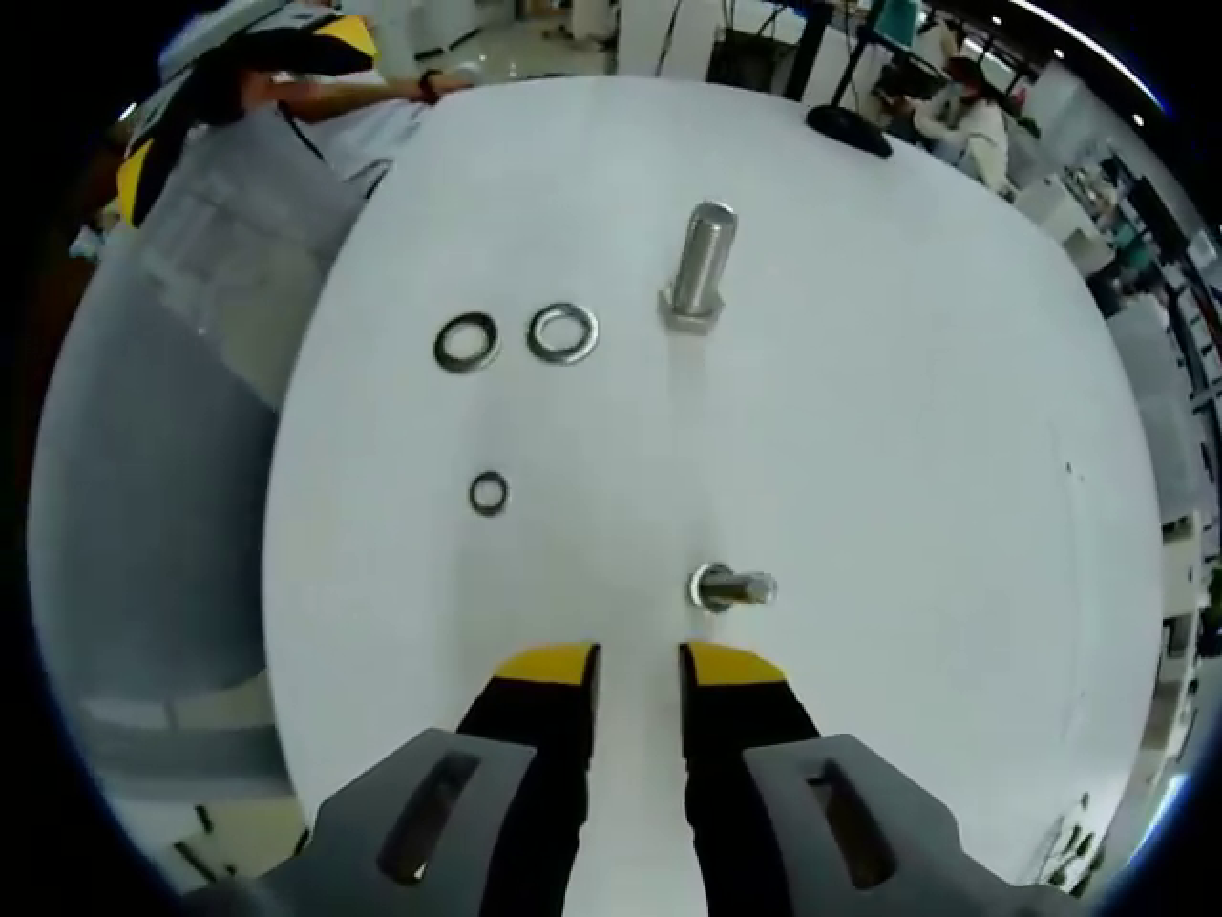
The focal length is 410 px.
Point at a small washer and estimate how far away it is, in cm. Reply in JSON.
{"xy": [562, 310], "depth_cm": 19.1}
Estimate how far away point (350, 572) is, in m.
0.150
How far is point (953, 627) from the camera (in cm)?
15.4
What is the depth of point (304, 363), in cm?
17.9
